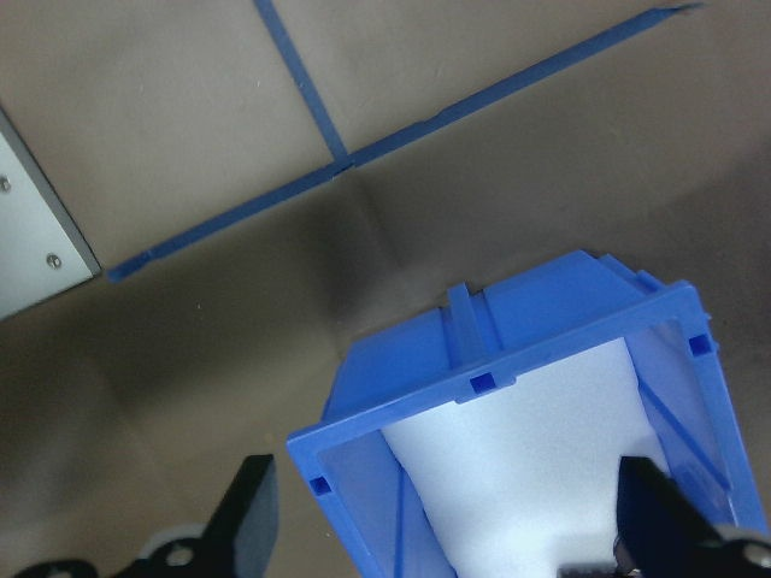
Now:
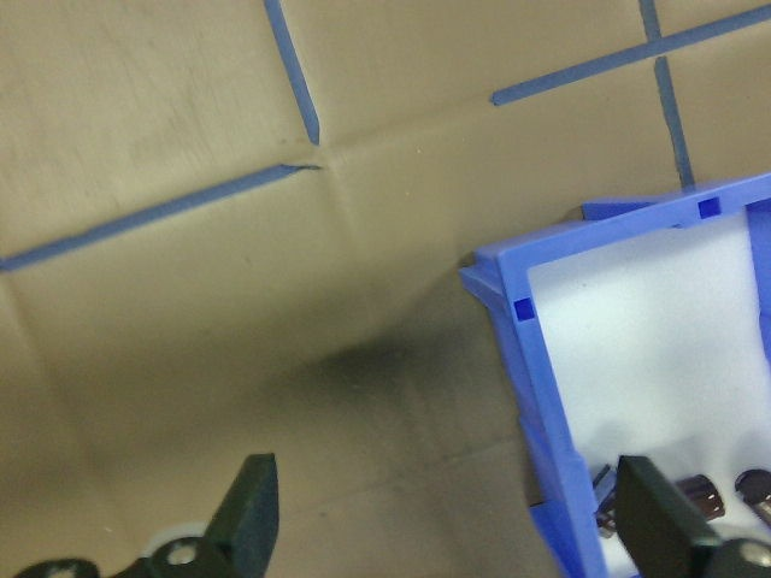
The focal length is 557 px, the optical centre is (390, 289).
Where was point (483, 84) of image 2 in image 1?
out of view
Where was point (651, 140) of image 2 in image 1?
out of view
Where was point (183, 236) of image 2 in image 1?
[560, 95]
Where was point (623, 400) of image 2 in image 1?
out of view
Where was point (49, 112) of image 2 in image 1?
out of view
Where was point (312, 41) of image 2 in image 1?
out of view
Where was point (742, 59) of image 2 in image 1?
out of view
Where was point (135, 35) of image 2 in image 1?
out of view
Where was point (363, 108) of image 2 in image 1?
out of view
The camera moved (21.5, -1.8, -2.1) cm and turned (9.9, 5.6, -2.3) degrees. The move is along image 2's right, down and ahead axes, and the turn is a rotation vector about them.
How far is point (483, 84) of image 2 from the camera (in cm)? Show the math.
Same point in image 1: out of view, so can't triangulate
Depth by eye ≈ 38.1 cm
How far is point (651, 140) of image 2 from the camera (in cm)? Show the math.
Same point in image 1: out of view, so can't triangulate
Depth by eye ≈ 39.1 cm
